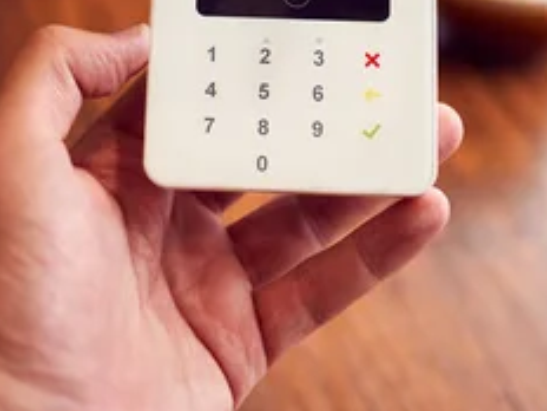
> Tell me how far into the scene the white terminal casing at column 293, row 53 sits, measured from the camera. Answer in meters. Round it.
The white terminal casing at column 293, row 53 sits about 0.62 m away.
